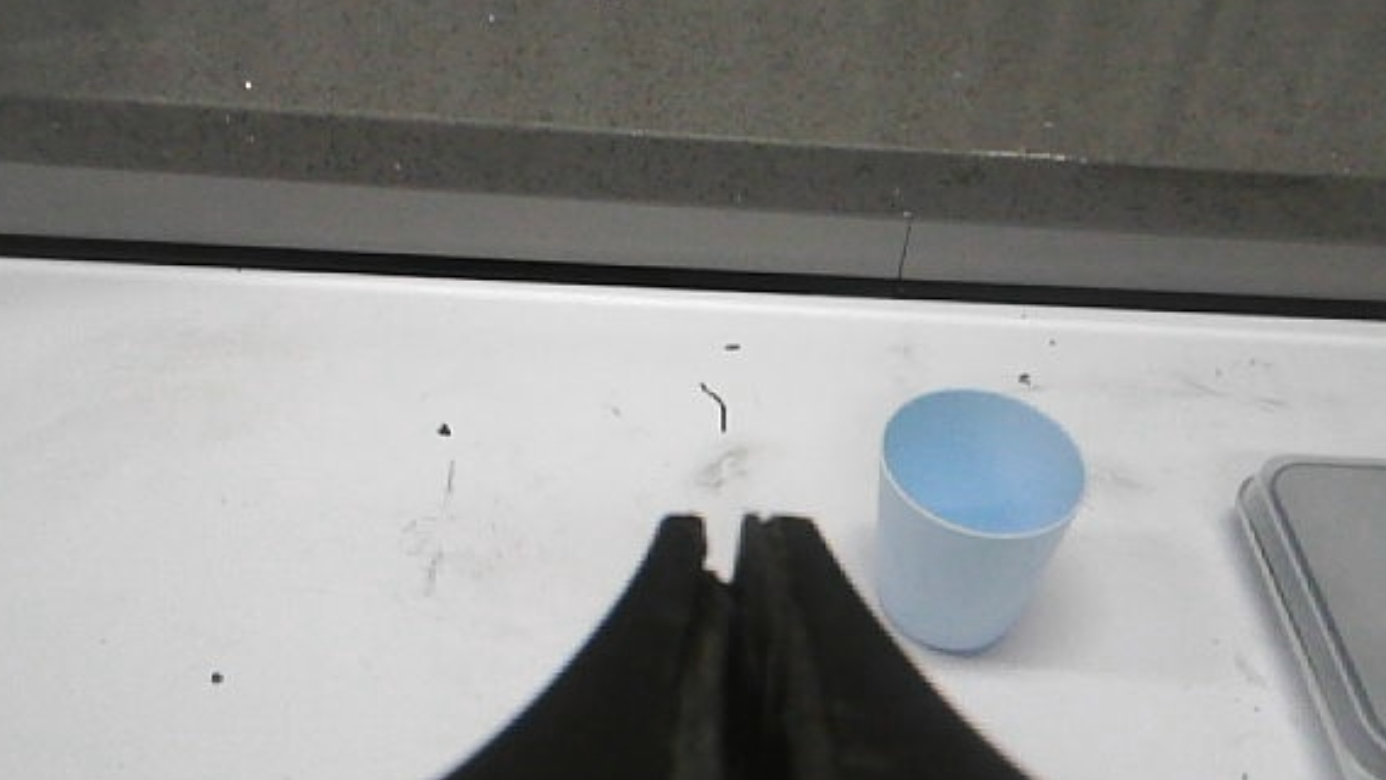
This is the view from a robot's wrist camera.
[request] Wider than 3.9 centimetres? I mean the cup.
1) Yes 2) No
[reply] 1)
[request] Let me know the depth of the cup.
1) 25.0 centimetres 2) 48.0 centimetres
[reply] 2)
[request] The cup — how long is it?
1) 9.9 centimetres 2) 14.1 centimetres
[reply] 1)
